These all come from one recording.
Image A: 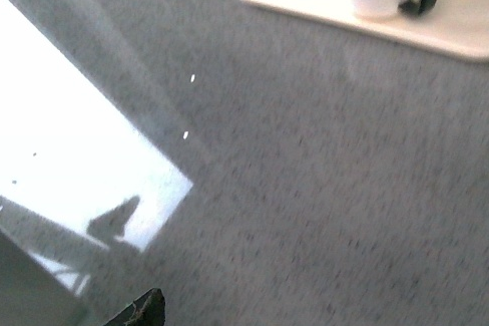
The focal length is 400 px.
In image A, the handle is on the right.
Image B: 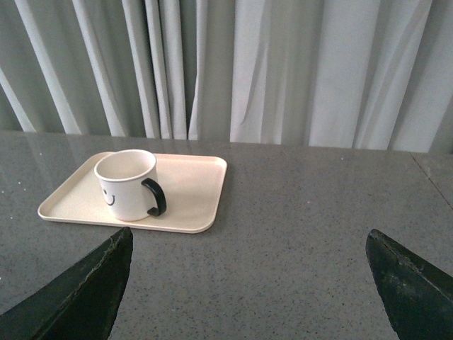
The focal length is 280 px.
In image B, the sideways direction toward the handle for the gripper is left.
